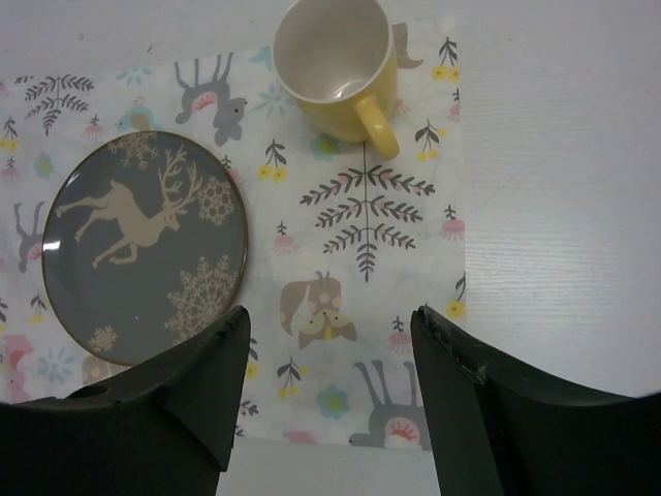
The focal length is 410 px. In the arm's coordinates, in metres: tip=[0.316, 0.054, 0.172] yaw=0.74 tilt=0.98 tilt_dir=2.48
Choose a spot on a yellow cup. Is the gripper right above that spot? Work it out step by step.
Yellow cup: pixel (334, 47)
Going straight down, the gripper lands at: (387, 307)
Error right in the image ≈ -0.029 m
Error up in the image ≈ 0.193 m
Image right, in the arm's axes = (cos(yaw), sin(yaw)) = (cos(0.74), sin(0.74)) = (0.738, 0.674)
Image up, in the arm's axes = (-sin(yaw), cos(yaw)) = (-0.674, 0.738)
Move = error right × image right + error up × image up = -0.029 × (0.738, 0.674) + 0.193 × (-0.674, 0.738) = (-0.151, 0.123) m
Target = tip + move = (0.316, 0.054) + (-0.151, 0.123) = (0.165, 0.177) m
Length of the move = √((-0.151)² + 0.123²) = 0.195 m
Lined up (within 0.02 m)? 0.195 ≥ 0.02, so no
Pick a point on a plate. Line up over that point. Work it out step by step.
Plate: pixel (146, 233)
Going straight down, the gripper lands at: (387, 307)
Error right in the image ≈ -0.223 m
Error up in the image ≈ 0.069 m
Image right, in the arm's axes = (cos(yaw), sin(yaw)) = (cos(0.74), sin(0.74)) = (0.738, 0.674)
Image up, in the arm's axes = (-sin(yaw), cos(yaw)) = (-0.674, 0.738)
Move = error right × image right + error up × image up = -0.223 × (0.738, 0.674) + 0.069 × (-0.674, 0.738) = (-0.211, -0.099) m
Target = tip + move = (0.316, 0.054) + (-0.211, -0.099) = (0.105, -0.045) m
Length of the move = √((-0.211)² + (-0.099)²) = 0.233 m
Lined up already (within 0.02 m)? 0.233 ≥ 0.02, so no
